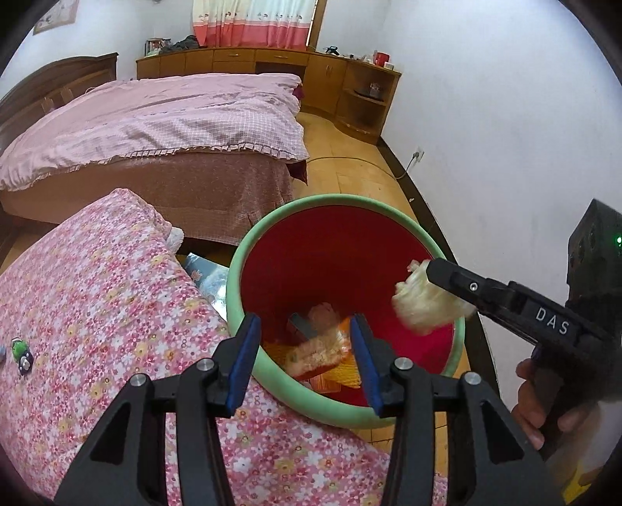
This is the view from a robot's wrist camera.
Work out how far the spot at pixel (197,105) is from the camera's viewpoint. [inches] A rough figure will do. Return JSON.
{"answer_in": 29}

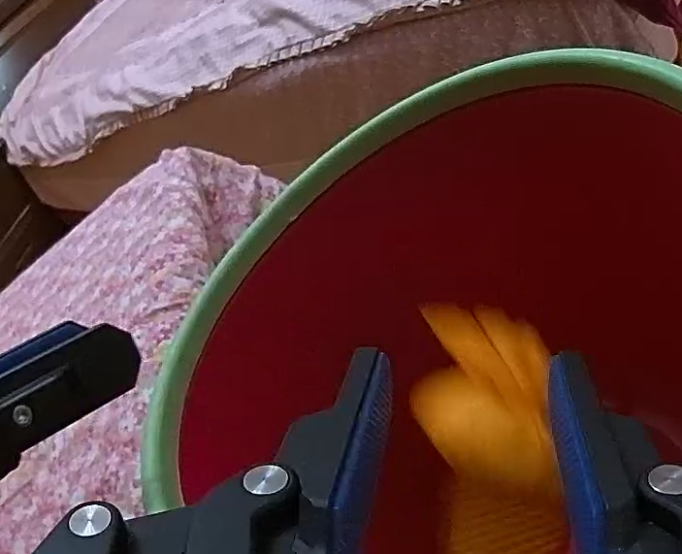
Work out how far the spot at pixel (401,282) is from the camera's viewpoint. [inches] A rough figure will do. Return JSON.
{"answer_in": 12}

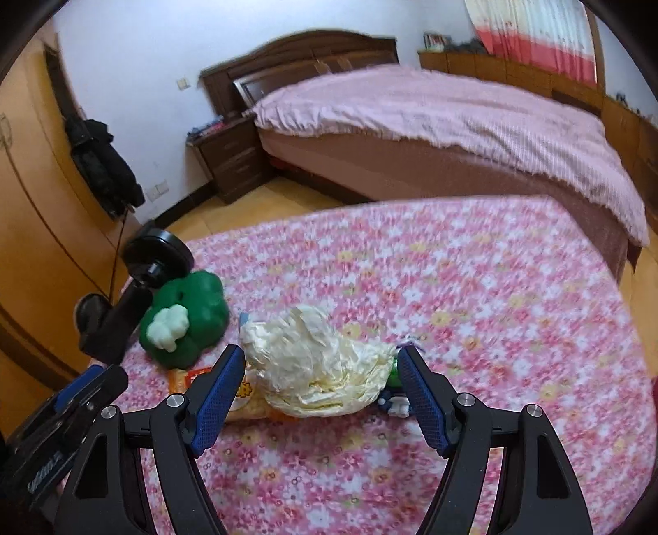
Work out how far the spot at pixel (345,73) is from the camera's viewpoint. [inches] A rough figure will do. Return JSON.
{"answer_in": 63}

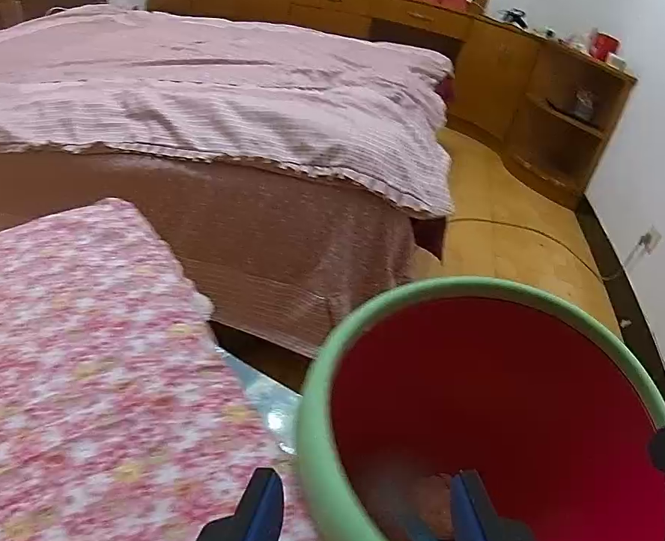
Work out how far the spot at pixel (84,464) is from the camera's viewpoint. [inches] A rough figure will do. Return JSON.
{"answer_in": 7}

